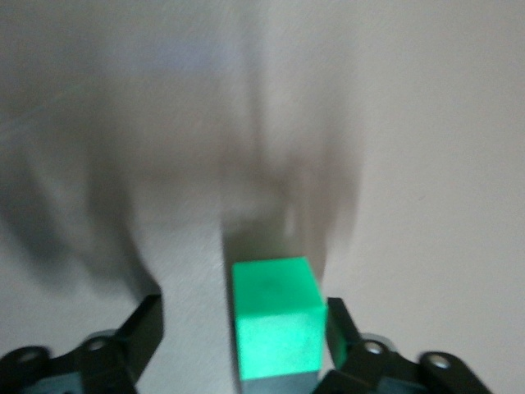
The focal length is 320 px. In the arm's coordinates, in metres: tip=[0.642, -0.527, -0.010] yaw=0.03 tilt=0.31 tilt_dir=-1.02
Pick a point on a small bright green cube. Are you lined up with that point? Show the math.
Small bright green cube: pixel (276, 316)
Where the gripper would land: (245, 320)
Offset right in the image ≈ 0.009 m
Offset up in the image ≈ 0.033 m
Image right, in the arm's axes = (cos(yaw), sin(yaw)) = (cos(0.03), sin(0.03)) = (1.000, 0.030)
Image up, in the arm's axes = (-sin(yaw), cos(yaw)) = (-0.030, 1.000)
Move = offset right × image right + offset up × image up = 0.009 × (1.000, 0.030) + 0.033 × (-0.030, 1.000) = (0.008, 0.033) m
Goal = tip + move = (0.642, -0.527) + (0.008, 0.033) = (0.650, -0.494) m
Distance to move = √(0.008² + 0.033²) = 0.034 m
Lined up (within 0.02 m)? 0.034 ≥ 0.02, so no
